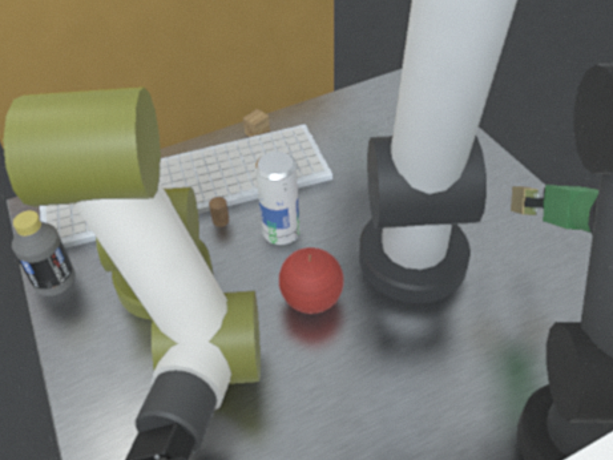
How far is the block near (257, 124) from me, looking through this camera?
1.022 m
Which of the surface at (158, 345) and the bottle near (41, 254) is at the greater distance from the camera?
the bottle near (41, 254)
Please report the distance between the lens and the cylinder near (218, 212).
0.894 m
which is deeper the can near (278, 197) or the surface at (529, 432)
the can near (278, 197)
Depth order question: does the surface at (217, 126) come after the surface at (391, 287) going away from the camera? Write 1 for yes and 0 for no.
1
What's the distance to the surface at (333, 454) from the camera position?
0.700 m
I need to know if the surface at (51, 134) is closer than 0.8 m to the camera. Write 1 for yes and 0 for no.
1
